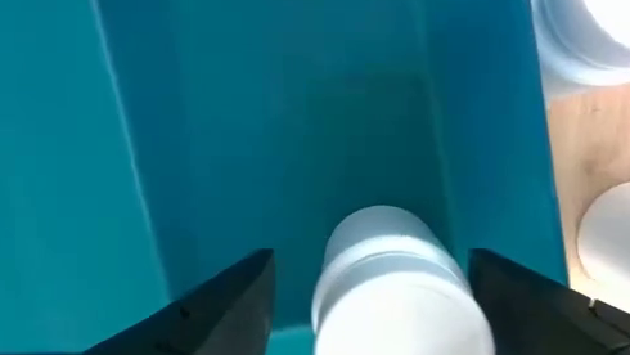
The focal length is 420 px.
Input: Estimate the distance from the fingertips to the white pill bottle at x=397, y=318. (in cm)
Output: 3 cm
